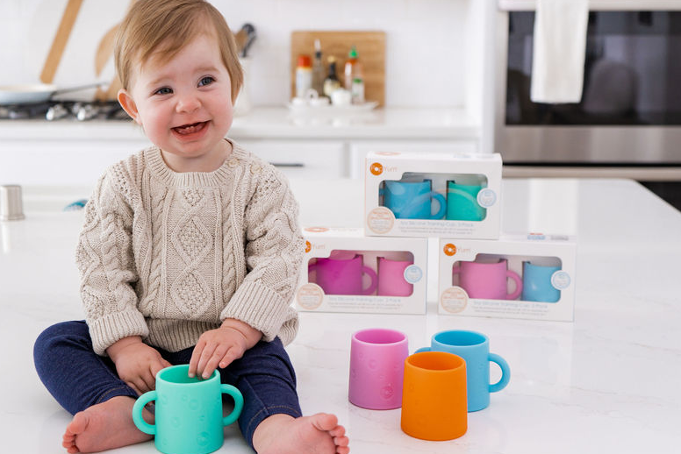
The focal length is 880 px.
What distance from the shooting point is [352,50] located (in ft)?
11.4

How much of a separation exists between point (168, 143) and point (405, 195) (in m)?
0.42

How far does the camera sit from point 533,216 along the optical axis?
74.0 inches

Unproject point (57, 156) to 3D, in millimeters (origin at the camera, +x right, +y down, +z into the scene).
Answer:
(-960, -240, 2968)

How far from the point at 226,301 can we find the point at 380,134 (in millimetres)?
1933

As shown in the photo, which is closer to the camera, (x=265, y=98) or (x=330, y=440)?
(x=330, y=440)

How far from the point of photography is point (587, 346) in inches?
47.9

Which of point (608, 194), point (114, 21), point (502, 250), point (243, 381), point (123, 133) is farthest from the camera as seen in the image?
point (114, 21)

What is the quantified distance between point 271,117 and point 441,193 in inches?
77.0

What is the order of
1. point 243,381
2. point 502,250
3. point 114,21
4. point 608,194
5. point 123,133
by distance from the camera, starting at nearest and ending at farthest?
point 243,381 → point 502,250 → point 608,194 → point 123,133 → point 114,21

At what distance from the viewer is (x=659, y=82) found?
2.95 meters

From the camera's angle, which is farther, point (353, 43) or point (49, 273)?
point (353, 43)

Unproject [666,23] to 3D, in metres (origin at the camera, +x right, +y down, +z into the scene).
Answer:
(1.06, -0.66, 2.89)

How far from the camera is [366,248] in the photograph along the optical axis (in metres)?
1.37

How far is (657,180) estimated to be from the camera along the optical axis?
302 centimetres

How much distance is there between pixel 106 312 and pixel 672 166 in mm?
2463

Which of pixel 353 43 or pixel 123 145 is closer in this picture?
pixel 123 145

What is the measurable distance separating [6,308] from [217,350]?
50 cm

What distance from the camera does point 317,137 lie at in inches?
117

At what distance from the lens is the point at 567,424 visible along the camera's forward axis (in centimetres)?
96

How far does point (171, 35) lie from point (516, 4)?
202cm

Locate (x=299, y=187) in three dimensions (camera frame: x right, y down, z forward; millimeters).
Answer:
(-98, -96, 2116)

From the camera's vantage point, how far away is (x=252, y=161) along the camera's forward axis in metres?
1.15
